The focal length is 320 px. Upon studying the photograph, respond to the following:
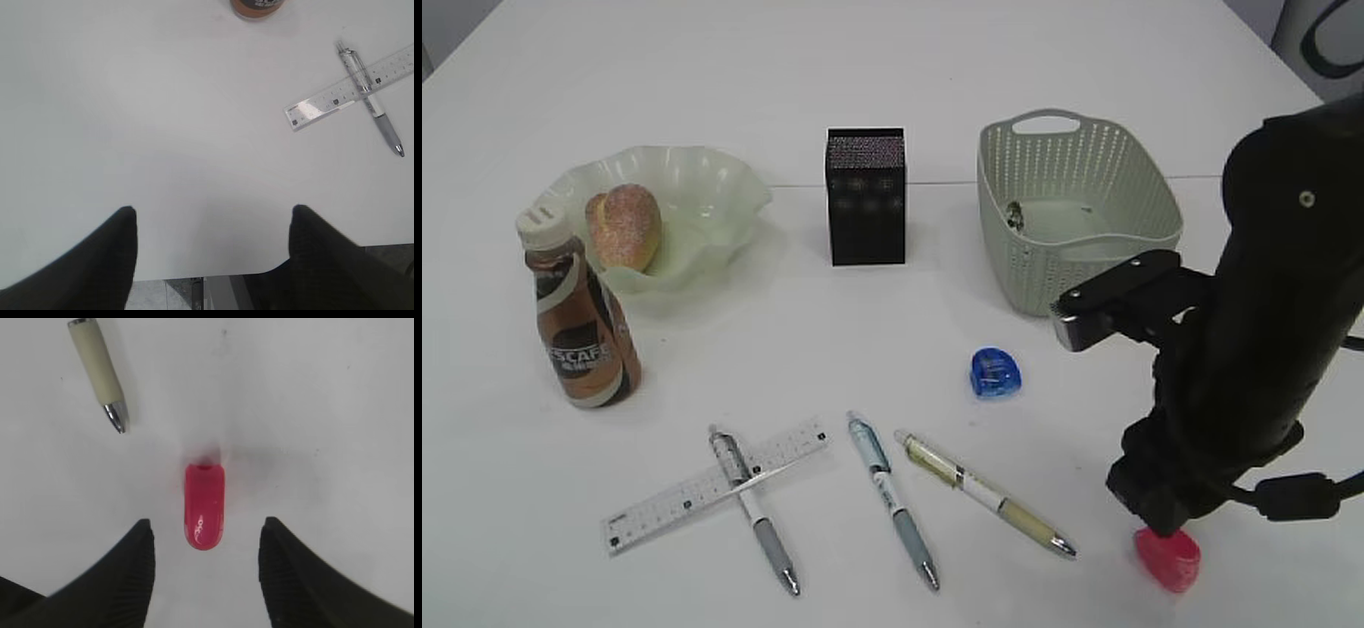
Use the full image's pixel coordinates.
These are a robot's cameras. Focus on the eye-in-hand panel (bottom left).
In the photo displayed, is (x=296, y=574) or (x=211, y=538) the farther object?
(x=211, y=538)

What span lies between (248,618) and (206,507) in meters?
0.108

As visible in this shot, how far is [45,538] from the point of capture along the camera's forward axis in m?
0.191

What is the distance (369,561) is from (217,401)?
0.454ft

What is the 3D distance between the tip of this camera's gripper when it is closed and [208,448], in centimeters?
6.3

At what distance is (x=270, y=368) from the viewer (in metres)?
0.162

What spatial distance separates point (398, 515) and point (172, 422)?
0.472 feet

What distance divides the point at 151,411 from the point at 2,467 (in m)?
0.089

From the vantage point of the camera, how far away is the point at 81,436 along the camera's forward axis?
171mm

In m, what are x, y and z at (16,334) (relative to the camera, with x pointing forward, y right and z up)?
(0.155, -0.093, 0.061)

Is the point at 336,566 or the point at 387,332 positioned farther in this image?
the point at 336,566

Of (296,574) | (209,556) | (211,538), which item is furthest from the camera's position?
(209,556)

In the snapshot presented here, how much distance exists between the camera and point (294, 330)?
6.17 inches

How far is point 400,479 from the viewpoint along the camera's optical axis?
0.183m

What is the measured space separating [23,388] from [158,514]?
3.84 inches

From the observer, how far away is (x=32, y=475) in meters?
0.178

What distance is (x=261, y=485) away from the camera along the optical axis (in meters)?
0.183

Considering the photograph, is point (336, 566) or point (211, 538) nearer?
point (211, 538)

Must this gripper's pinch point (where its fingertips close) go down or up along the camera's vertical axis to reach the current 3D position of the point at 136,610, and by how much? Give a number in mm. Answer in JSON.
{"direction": "down", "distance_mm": 19}

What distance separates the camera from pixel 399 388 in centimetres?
16.6

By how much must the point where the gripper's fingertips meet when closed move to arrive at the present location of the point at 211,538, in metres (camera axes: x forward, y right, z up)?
(0.031, 0.003, -0.012)

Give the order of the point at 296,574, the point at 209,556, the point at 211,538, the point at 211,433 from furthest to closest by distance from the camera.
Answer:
the point at 209,556 > the point at 211,433 > the point at 211,538 > the point at 296,574

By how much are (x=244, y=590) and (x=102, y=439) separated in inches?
5.07

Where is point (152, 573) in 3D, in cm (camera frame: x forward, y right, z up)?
(11.5, -2.0, -4.1)

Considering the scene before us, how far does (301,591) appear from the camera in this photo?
76 millimetres

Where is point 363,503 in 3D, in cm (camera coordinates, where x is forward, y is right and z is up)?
(18.7, 9.1, -2.5)

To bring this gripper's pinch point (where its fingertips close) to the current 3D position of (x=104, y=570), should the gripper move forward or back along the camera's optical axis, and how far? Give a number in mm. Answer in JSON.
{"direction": "back", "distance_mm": 40}
